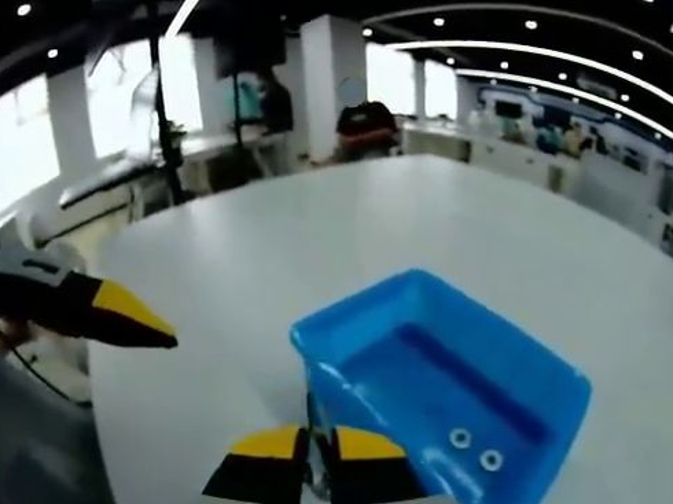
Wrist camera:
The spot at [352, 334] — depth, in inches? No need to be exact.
Depth: 8 in.
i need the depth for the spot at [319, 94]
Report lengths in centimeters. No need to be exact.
That's 343 cm.
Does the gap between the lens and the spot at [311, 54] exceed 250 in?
no
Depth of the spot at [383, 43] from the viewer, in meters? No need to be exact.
3.84 m or so.
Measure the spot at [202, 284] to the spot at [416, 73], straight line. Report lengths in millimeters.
It's about 5497 mm.
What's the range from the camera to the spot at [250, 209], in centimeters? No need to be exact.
Around 53 cm.
